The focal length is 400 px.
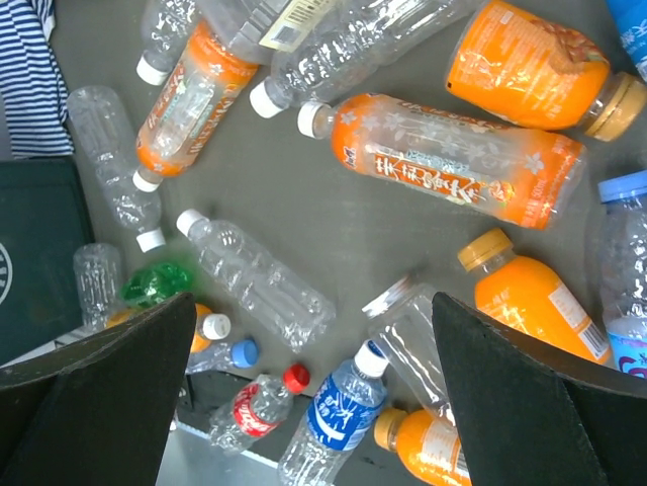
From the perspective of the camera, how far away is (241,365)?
487 millimetres

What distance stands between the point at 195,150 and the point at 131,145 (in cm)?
11.7

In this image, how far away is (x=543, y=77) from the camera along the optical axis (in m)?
0.239

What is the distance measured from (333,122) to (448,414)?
26.2 cm

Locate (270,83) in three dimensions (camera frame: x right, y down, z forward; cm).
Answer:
(-4.7, -14.3, 34.8)

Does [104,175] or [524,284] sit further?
[104,175]

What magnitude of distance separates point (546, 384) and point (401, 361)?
27.2cm

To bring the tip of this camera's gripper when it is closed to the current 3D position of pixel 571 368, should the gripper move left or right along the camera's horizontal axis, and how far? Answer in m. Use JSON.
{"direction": "right", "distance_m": 0.054}

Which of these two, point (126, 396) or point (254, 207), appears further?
point (254, 207)

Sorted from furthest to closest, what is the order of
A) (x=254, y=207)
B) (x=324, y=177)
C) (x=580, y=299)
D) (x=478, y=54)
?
(x=254, y=207) > (x=324, y=177) > (x=580, y=299) > (x=478, y=54)

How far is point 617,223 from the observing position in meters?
0.262

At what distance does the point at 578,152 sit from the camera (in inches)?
9.75

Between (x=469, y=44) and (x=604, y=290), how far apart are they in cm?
19.0

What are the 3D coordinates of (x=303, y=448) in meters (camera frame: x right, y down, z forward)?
(-0.021, 0.216, 0.421)

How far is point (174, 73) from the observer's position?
1.267 feet

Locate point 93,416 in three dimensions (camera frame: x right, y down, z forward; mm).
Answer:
(-48, 35, 82)

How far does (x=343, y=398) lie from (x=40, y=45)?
63.5cm

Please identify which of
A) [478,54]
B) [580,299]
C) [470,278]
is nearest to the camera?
[478,54]

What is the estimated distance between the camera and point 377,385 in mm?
391

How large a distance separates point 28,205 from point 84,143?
14.4 cm

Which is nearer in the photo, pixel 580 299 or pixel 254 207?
pixel 580 299

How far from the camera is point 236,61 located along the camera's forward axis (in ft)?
1.173

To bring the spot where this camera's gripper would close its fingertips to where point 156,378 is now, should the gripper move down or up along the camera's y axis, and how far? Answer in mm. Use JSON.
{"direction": "down", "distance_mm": 17}

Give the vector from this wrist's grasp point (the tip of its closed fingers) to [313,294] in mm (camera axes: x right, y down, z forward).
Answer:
(-7, 32, 287)

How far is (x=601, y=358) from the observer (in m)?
0.267

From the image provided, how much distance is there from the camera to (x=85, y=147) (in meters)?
0.484

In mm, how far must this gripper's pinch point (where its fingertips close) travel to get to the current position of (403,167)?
179
